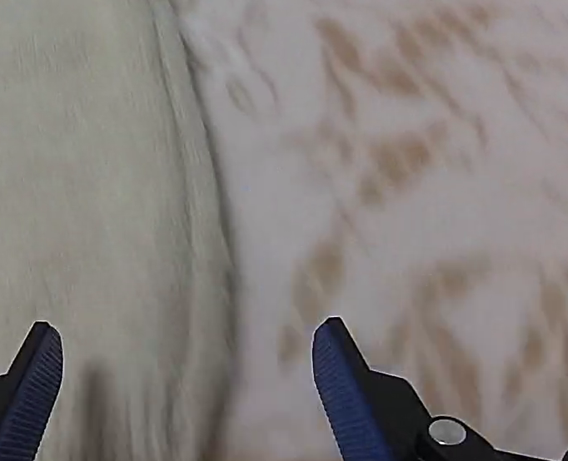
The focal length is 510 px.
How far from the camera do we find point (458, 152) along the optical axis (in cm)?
15.3

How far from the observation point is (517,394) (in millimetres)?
126

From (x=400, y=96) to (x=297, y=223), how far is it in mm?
55

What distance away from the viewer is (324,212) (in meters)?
0.15

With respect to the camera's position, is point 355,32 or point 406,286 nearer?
point 406,286

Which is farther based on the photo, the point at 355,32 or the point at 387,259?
the point at 355,32

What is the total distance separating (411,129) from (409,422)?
0.10 meters

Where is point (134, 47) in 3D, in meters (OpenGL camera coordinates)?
(-0.053, 0.067, -0.175)

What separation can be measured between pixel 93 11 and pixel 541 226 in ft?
0.59

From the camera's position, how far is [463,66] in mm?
165

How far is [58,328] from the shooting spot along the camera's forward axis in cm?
13.9

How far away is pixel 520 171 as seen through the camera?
0.485ft

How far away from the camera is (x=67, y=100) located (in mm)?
169

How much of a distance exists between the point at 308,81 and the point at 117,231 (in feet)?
0.26

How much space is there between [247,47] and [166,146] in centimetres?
5.0

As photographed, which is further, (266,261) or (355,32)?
(355,32)

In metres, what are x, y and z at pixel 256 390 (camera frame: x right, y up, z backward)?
(-0.007, -0.043, -0.136)

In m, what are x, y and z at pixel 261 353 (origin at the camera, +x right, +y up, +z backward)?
(-0.005, -0.034, -0.139)

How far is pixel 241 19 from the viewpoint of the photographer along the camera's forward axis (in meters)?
0.18

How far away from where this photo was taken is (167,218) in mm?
151

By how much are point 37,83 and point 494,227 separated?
0.17m

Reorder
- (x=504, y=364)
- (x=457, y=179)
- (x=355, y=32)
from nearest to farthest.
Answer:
(x=504, y=364) < (x=457, y=179) < (x=355, y=32)

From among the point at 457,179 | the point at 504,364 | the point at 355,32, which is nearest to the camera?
the point at 504,364
